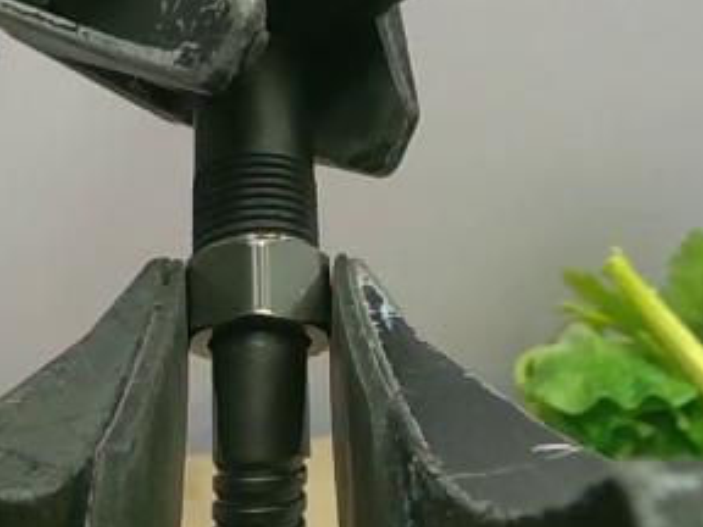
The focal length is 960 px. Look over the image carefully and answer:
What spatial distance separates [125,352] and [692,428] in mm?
633

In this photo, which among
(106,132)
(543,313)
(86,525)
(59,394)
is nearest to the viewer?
(86,525)

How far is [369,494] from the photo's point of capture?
0.316 feet

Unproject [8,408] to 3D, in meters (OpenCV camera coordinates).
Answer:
(-0.032, 0.013, 0.088)

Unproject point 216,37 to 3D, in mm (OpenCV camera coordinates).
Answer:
(-20, -33, 139)

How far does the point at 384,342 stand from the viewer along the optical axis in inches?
4.26

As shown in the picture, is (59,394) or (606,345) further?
(606,345)

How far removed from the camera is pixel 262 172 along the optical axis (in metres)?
0.146

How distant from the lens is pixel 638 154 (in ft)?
2.798

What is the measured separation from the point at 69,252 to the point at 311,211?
0.586 metres

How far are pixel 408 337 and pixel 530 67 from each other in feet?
2.280

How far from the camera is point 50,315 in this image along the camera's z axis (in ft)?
2.352

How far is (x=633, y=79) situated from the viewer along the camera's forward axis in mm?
814

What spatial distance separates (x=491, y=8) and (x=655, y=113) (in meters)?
0.197

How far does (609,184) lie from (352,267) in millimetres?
755

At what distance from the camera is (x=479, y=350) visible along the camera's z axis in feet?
2.913

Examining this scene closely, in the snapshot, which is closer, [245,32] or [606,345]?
[245,32]

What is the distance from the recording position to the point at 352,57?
6.25 inches

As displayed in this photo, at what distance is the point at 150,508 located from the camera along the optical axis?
3.88 inches

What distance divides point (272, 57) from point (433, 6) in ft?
1.927

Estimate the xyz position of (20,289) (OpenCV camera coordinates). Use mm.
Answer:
(-245, 19, 698)

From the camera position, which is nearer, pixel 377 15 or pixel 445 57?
pixel 377 15

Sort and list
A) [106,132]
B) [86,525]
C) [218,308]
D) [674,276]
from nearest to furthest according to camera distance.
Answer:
1. [86,525]
2. [218,308]
3. [106,132]
4. [674,276]
